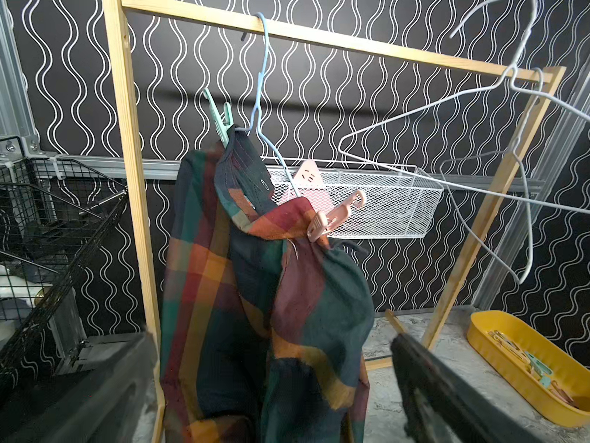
distance camera the mint clothespin near (218, 119)
Answer in mm.
Roughly 310 mm.
What's the z-distance of pixel (47, 171) from the camera (mm)?
Roughly 384 mm.
delta depth pixel (451, 180) vs the pink clothespin near (336, 217) (mm)?
Roughly 440 mm.
What is the distance between the camera and pixel (472, 135) (mm)?
Roughly 652 mm.
How far does the pink clothespin near (336, 217) sit from the mint clothespin near (218, 119) (mm)?
Roughly 202 mm.
What's the distance to pixel (471, 142) from the camera position (mm)?
Roughly 659 mm.
